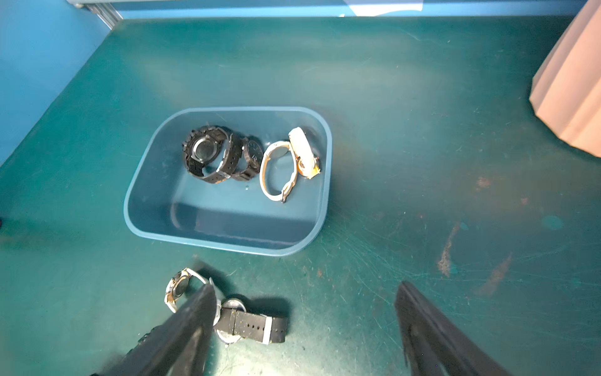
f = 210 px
Picture-wise, does getting the black watch near (203, 151) to the storage box near (234, 224) require moving it down or up? down
Looking across the image horizontally, which side of the storage box near (234, 224) are the gripper fingers on? right
Is the black watch near (203, 151) to the right of the robot's fingers? Answer yes or no. no
